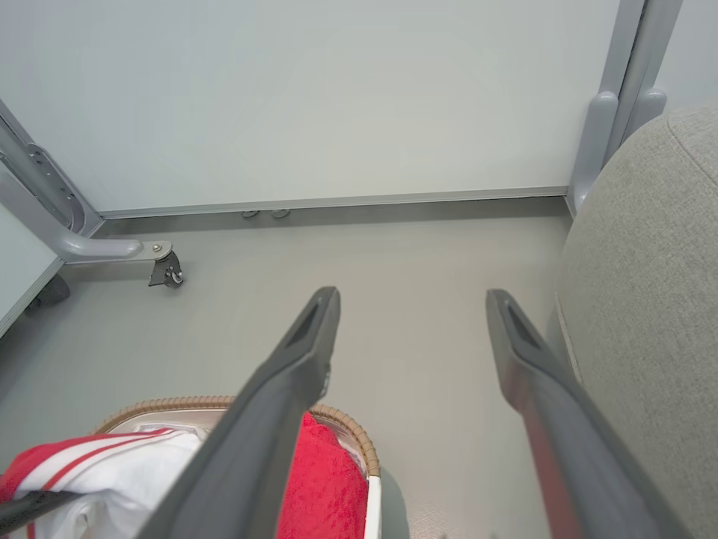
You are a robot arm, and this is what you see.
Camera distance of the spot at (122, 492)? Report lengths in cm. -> 21.1 cm.
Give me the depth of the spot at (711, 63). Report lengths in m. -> 0.430 m.
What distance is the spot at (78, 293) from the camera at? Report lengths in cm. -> 77.0 cm.
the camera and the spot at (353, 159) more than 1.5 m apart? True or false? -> False.
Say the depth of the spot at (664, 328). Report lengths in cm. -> 20.5 cm.
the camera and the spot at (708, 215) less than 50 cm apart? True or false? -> True.
